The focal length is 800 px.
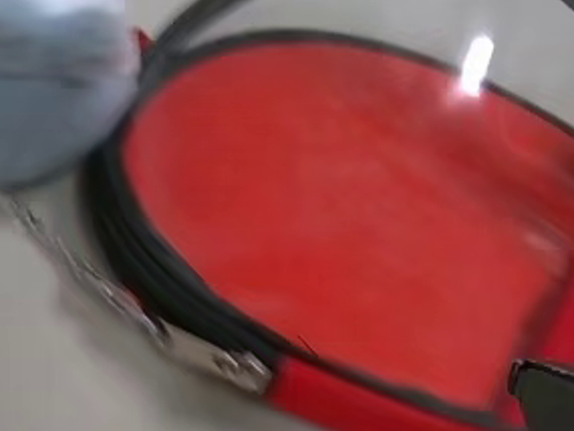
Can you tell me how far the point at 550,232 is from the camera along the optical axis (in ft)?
0.786

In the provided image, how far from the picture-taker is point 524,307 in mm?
217

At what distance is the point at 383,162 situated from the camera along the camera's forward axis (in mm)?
243

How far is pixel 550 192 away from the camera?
251 mm
